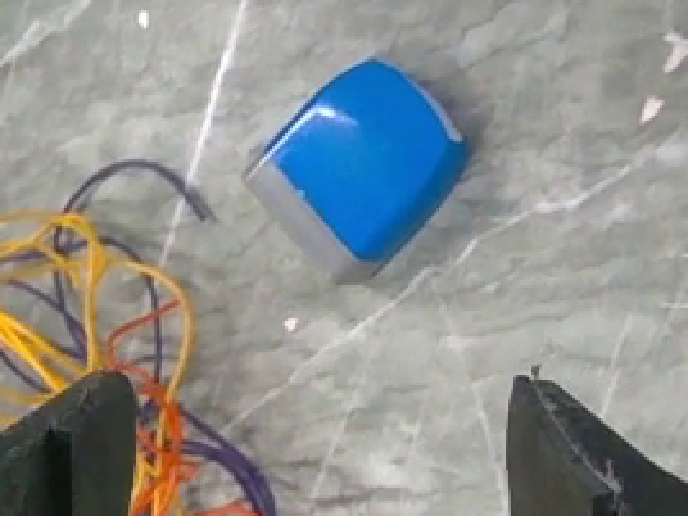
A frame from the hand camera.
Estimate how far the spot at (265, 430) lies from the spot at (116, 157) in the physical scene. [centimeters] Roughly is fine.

10 cm.

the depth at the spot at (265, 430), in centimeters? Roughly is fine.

33 cm.

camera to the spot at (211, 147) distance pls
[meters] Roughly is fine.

0.34 m.

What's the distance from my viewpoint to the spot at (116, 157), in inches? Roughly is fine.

14 in.

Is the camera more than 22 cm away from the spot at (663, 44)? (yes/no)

Yes.

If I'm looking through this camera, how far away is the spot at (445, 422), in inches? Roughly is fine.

12 in.

